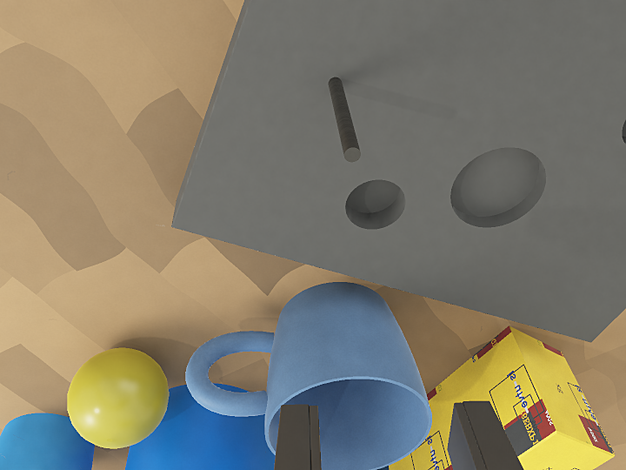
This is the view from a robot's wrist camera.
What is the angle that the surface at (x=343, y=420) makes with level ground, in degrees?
84

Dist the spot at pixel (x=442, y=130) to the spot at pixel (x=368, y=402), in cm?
15.0

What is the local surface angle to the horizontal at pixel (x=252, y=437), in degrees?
89

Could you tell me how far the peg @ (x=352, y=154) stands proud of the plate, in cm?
4.8

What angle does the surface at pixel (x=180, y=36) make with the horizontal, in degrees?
0

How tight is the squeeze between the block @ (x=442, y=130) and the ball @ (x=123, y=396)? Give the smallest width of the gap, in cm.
8.4

